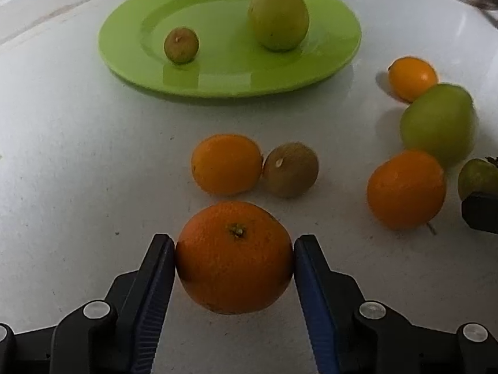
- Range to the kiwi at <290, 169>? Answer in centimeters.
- About 17.1 cm.
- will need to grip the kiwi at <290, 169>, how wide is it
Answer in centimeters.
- Approximately 2.8 cm.
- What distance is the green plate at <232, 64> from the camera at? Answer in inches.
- 10.2 in or so.
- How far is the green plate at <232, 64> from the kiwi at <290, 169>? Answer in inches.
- roughly 4.7 in
